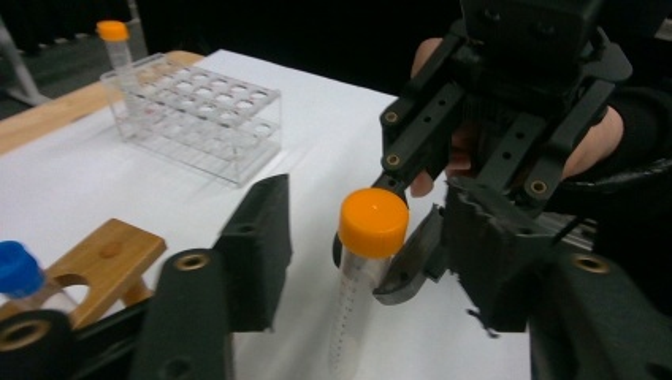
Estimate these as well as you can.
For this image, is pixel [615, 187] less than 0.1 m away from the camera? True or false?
False
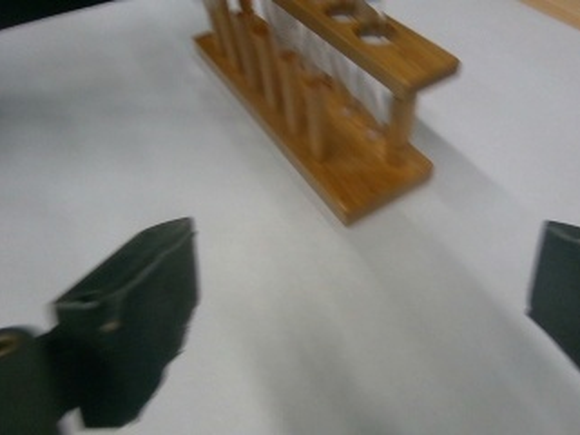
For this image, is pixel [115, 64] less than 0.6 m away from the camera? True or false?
True
